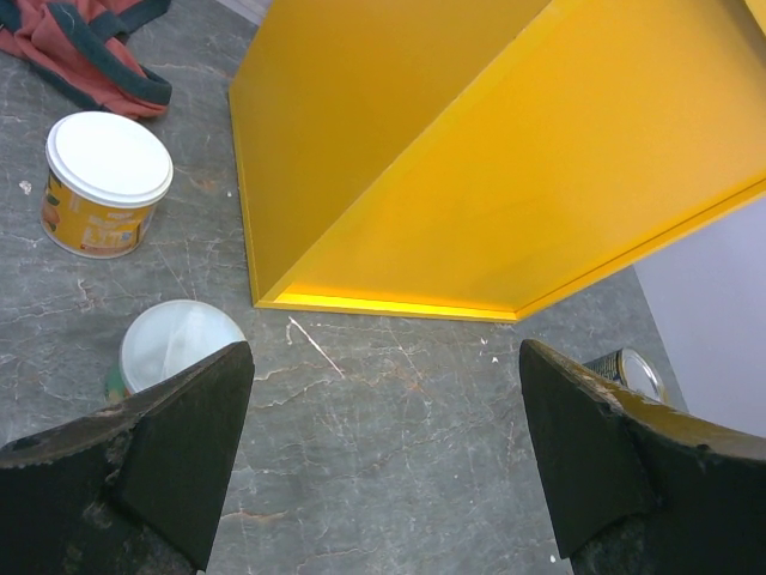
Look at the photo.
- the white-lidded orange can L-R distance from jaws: Left: 15.9 cm
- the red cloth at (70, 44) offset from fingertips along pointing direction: 25.6 cm
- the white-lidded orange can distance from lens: 26.9 cm
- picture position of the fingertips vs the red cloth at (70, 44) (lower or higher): Lower
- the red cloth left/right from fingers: Left: 21.9 cm
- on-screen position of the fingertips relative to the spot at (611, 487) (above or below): Above
